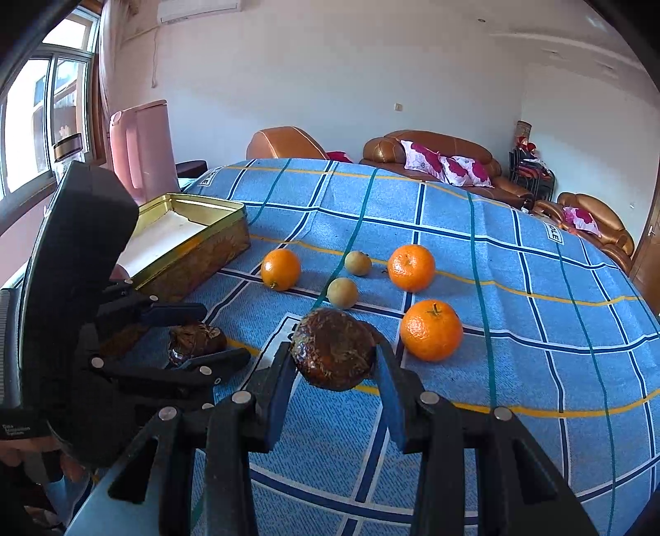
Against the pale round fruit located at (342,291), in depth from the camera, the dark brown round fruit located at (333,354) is closer.
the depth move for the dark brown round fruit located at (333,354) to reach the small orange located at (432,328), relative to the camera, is farther
